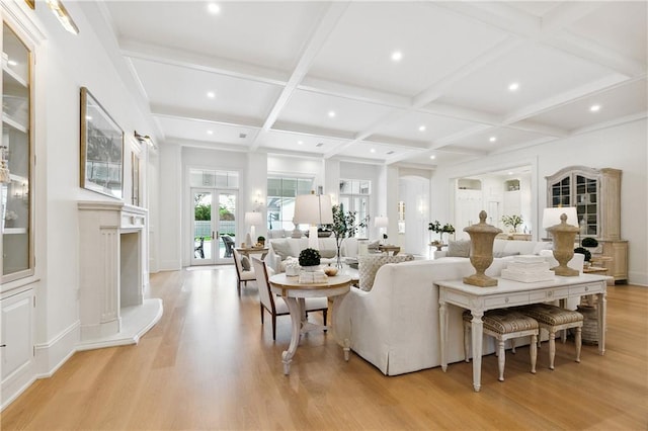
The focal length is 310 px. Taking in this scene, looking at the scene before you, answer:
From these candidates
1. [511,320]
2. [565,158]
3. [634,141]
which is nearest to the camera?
[511,320]

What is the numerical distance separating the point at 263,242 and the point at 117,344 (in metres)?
4.20

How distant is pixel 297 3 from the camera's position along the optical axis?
3113 mm

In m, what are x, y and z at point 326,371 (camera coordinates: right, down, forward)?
(0.02, 1.27, 2.51)

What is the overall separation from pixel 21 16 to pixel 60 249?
1767 millimetres

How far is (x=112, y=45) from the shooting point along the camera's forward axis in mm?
3609

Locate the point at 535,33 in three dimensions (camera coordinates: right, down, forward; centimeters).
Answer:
(227, -195, 332)

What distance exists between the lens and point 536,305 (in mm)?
2859

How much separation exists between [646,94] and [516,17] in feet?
12.3

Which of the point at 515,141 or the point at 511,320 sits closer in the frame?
the point at 511,320

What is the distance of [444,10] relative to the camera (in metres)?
3.04

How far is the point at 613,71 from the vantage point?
4230 millimetres

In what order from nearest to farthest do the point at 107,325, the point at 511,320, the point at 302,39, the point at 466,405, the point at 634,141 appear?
1. the point at 466,405
2. the point at 511,320
3. the point at 107,325
4. the point at 302,39
5. the point at 634,141

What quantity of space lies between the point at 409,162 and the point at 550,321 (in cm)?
840

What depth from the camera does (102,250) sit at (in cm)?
310

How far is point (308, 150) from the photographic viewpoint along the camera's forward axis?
9055 millimetres

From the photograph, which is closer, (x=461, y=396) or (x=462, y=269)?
(x=461, y=396)

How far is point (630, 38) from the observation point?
3.64m

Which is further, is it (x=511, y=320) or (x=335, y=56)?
(x=335, y=56)

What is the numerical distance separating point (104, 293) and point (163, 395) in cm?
150

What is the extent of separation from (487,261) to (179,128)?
6858mm

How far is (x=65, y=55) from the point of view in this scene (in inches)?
110

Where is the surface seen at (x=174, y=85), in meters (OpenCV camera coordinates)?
(-2.39, -2.08, 4.95)
